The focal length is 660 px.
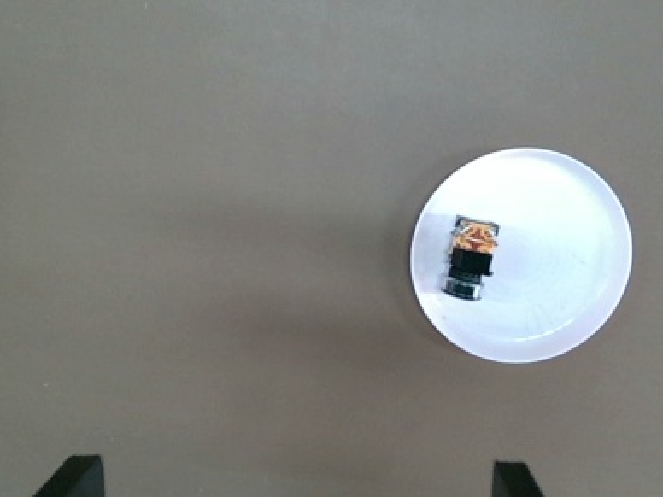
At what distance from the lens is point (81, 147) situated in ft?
1.880

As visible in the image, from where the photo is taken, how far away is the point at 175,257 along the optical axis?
23.16 inches

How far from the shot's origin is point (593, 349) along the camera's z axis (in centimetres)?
58.5

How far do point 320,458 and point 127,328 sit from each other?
0.703 feet

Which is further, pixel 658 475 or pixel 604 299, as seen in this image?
pixel 658 475

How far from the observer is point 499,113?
21.60 inches

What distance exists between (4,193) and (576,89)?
0.501 metres

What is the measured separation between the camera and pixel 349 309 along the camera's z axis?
1.934 feet

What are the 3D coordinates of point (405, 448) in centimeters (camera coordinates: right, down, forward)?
(6.9, 18.5, 61.3)

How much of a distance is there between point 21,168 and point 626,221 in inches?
20.45

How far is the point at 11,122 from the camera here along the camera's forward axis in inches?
22.51

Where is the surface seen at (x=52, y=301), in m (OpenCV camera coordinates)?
(-0.252, 0.048, 0.602)

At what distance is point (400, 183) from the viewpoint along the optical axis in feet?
1.853

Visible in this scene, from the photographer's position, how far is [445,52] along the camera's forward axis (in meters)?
0.541

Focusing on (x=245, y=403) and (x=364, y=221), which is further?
(x=245, y=403)

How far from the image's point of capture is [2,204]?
58.7 cm

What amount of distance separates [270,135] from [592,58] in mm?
274

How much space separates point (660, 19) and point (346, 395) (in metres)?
0.417

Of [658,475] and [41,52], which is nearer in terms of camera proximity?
[41,52]

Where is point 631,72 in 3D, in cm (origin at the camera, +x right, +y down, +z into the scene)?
(24.8, -14.6, 53.6)

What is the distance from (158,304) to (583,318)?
0.375 meters
